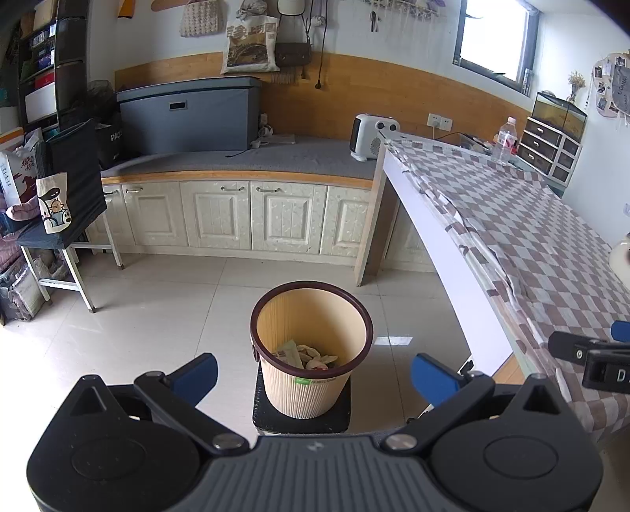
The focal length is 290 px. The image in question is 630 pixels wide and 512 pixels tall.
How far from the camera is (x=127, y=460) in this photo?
46 mm

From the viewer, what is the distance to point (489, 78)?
131.0cm

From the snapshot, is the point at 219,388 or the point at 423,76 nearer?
the point at 219,388

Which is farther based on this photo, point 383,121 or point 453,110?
point 453,110

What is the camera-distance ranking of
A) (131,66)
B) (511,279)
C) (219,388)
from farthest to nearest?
(131,66) > (219,388) > (511,279)

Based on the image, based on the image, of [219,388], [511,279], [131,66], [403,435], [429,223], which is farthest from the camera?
[131,66]

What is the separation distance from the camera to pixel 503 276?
352 millimetres

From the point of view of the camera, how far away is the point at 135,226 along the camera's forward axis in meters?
1.393

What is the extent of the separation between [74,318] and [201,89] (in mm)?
1304

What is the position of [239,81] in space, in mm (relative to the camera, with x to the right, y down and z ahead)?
(-359, -977, 1108)

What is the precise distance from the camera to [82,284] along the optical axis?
1.058 m

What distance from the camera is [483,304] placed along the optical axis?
0.371 m

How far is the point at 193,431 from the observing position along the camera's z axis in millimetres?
64

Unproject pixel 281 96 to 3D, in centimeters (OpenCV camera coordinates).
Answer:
(-19.8, -113.1, 146.6)

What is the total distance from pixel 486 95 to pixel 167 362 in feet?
7.749

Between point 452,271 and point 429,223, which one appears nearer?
point 452,271

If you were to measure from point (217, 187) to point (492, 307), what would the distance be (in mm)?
1266

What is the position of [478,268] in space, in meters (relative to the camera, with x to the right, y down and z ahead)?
(0.242, -0.027, 0.388)

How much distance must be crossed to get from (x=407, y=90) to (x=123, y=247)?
1.964 m

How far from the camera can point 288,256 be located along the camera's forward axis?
1.561 metres

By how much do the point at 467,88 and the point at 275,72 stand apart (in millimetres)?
1214

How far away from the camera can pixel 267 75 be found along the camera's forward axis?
1364mm

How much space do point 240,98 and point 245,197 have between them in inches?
19.91
